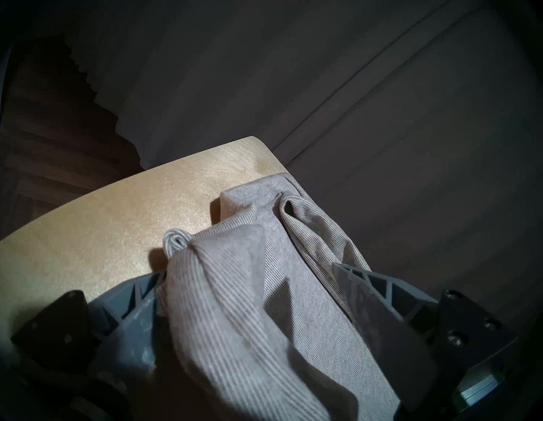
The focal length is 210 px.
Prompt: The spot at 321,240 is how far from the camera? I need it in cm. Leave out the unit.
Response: 18.2

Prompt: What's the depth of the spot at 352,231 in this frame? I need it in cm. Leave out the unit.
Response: 85.3

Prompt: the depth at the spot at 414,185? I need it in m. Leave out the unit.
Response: 0.696

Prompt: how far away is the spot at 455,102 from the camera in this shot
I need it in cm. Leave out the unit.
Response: 53.4

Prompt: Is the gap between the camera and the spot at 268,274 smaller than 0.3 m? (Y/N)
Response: Y

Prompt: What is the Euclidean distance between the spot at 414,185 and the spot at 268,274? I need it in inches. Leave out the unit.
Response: 30.8

